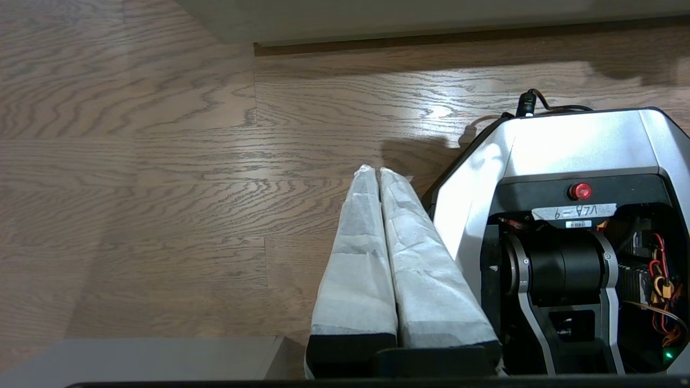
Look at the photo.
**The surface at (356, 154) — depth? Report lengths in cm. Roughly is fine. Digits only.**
82

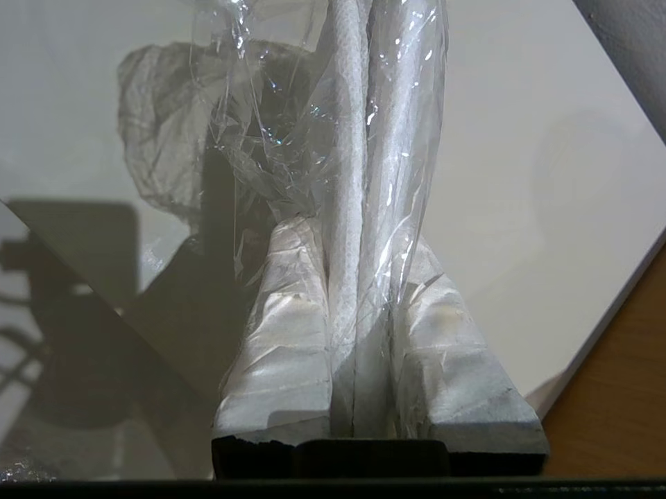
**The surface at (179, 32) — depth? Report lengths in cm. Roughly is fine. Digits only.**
20

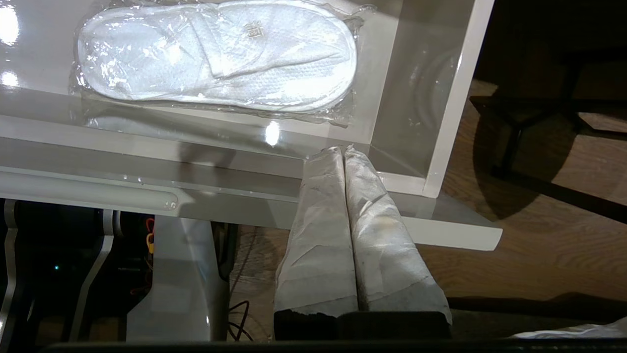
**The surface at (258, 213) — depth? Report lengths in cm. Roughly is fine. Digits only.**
19

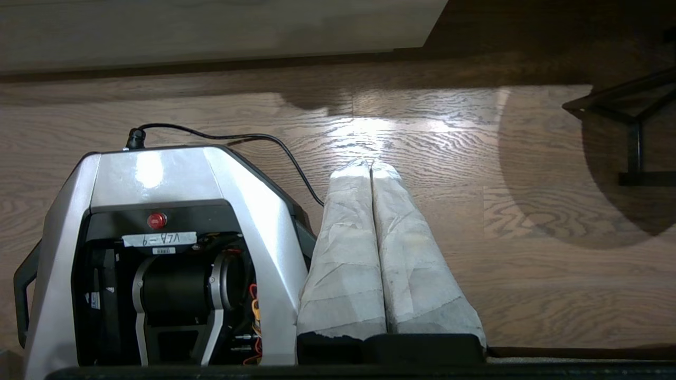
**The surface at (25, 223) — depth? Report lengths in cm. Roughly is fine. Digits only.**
85

